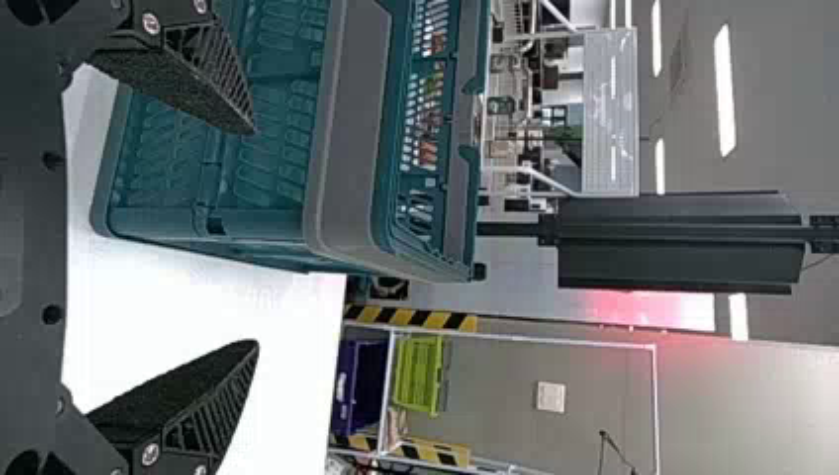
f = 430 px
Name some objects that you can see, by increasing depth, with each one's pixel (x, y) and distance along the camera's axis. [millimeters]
1. teal plastic crate: [171, 179]; 323 mm
2. black monitor: [750, 242]; 1303 mm
3. green plastic crate: [420, 363]; 1890 mm
4. purple plastic crate: [359, 392]; 1948 mm

